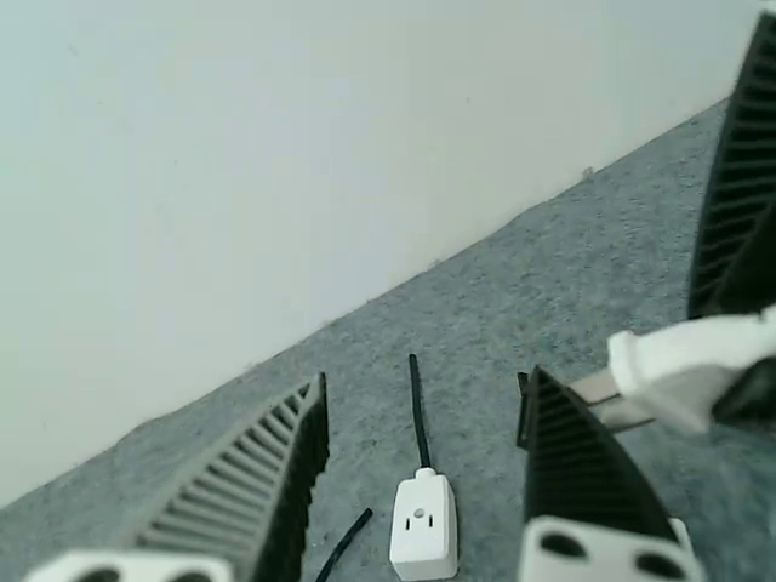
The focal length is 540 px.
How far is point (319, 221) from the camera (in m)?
0.488
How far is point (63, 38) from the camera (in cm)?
37.6
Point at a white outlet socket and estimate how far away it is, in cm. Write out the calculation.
Pixel: (423, 534)
Edges: (392, 525), (456, 525)
Apparent span = 456 − 392 = 64 px
Actual span ≈ 3.2 cm
Distance from the camera = focal length × actual span ÷ apparent span = 540 × 3.2 ÷ 64 = 27.0 cm
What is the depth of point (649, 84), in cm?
57.4
